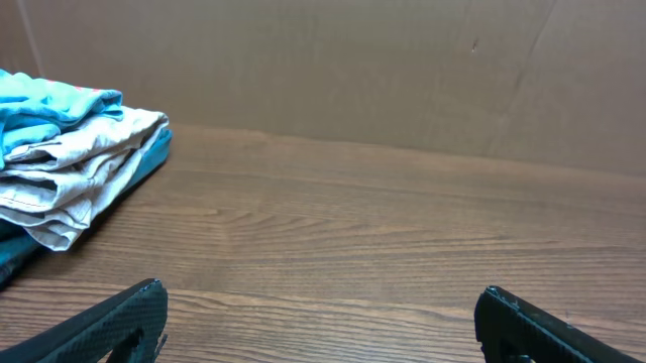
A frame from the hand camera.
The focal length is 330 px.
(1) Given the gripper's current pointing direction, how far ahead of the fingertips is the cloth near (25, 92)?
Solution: 0.249 meters
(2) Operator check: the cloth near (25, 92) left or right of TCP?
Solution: left
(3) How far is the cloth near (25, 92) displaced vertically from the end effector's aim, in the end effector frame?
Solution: up 0.013 meters
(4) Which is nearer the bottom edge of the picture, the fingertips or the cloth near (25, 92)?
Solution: the fingertips
